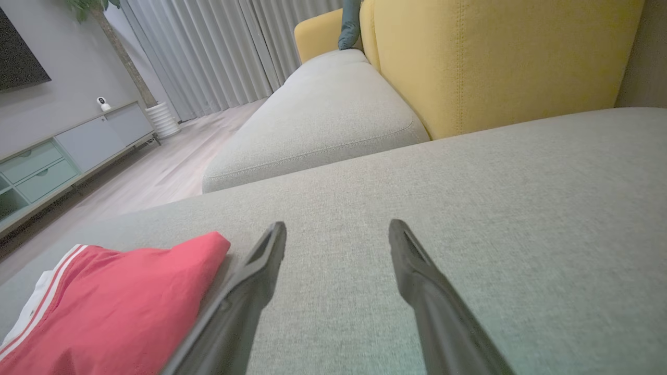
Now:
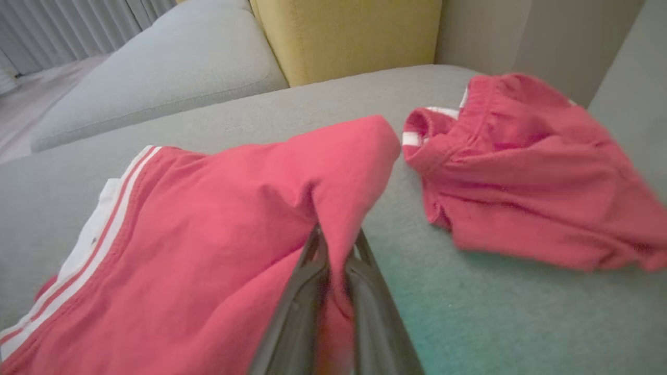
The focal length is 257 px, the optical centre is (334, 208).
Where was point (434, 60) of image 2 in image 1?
[616, 103]
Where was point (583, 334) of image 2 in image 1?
out of view
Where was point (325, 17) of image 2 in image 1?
[496, 64]
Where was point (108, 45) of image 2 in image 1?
[244, 98]
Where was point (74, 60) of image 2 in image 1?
[219, 110]
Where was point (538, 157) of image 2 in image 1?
out of view
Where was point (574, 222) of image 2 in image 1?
out of view
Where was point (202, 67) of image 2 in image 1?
[347, 117]
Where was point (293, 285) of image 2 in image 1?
on the gripper
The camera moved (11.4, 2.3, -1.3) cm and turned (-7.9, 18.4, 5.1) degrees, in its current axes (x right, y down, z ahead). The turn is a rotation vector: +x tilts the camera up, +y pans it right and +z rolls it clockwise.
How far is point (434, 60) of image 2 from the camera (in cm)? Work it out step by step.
Same point in image 1: (616, 103)
Lens distortion: too large to triangulate
Estimated depth ≈ 55.1 cm
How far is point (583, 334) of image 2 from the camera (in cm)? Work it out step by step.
Same point in image 1: out of view, so can't triangulate
Estimated depth ≈ 12.4 cm
